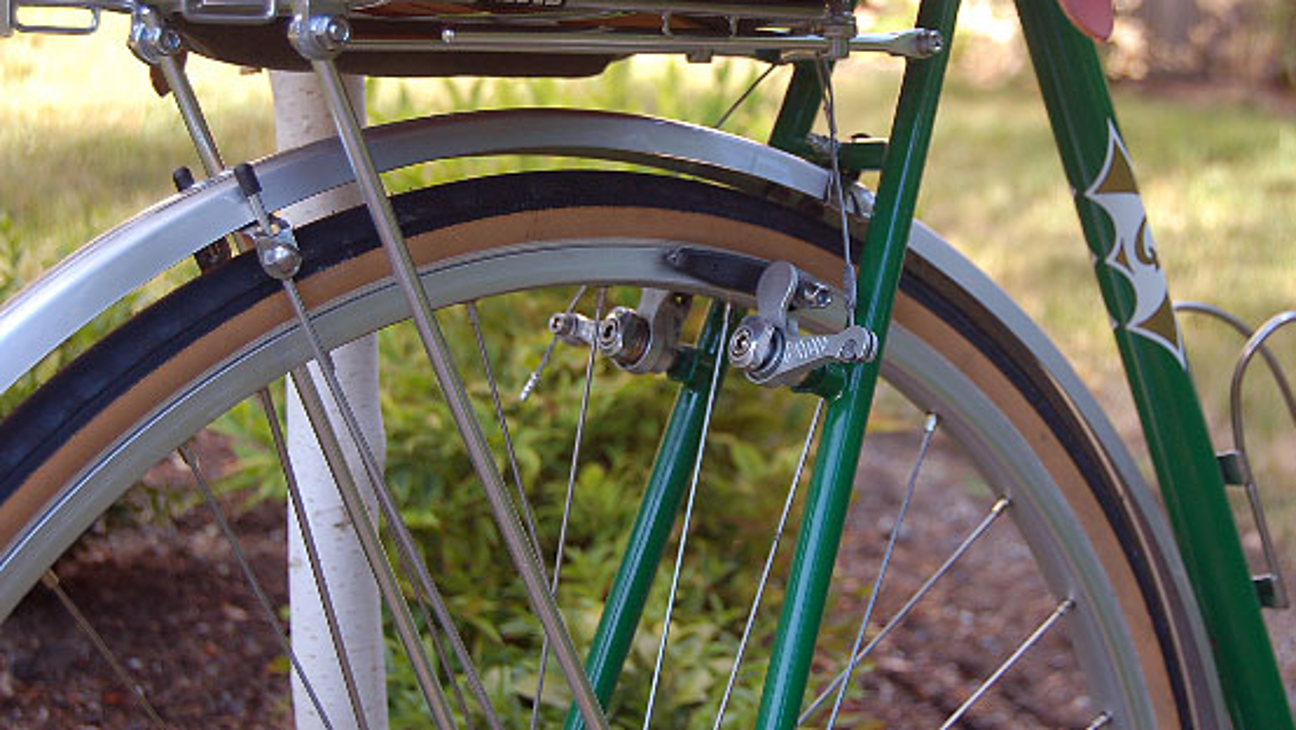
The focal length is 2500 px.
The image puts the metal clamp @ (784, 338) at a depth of 97.8 centimetres.
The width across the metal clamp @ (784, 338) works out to 5.4 centimetres.
